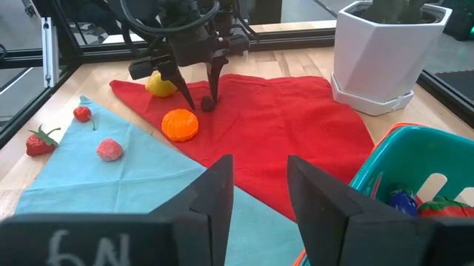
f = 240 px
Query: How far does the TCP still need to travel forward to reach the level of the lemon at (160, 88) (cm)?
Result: 33.1 centimeters
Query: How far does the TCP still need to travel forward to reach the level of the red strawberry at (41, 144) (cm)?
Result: 21.4 centimeters
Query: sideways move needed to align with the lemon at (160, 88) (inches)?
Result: left by 5.8 inches
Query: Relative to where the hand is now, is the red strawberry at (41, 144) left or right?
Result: left
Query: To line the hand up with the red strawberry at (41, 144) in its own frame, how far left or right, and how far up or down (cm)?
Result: left by 28.7 centimeters and down by 8.1 centimeters
